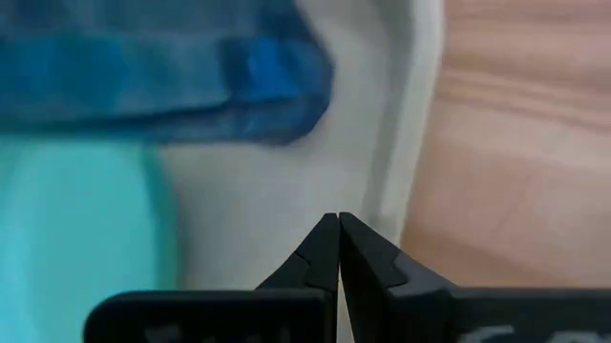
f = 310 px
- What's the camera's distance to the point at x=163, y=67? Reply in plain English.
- From the viewpoint of this photo, the point at x=163, y=67 is 16.0 centimetres away.
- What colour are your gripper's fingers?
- Black
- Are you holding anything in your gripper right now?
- No, nothing visible
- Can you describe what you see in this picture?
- A blurry close-up shows a blue item and a rounded turquoise object on a pale surface with a raised edge, next to a wood-look surface, with black gripper fingers at the bottom.
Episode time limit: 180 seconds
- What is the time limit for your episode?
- 180 seconds
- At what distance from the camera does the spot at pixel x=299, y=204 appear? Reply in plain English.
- The spot at pixel x=299, y=204 sits 14.4 centimetres from the camera.
